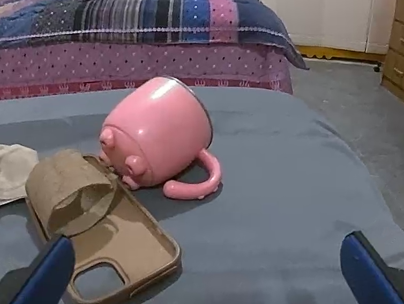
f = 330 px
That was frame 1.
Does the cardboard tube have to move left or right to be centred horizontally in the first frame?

right

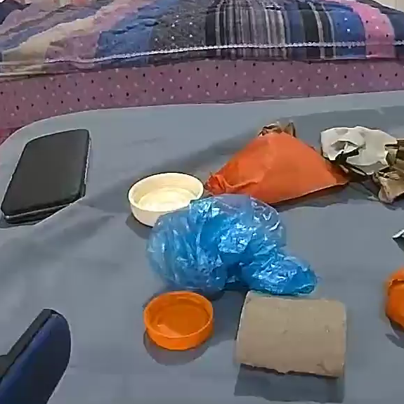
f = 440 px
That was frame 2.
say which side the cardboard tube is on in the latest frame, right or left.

right

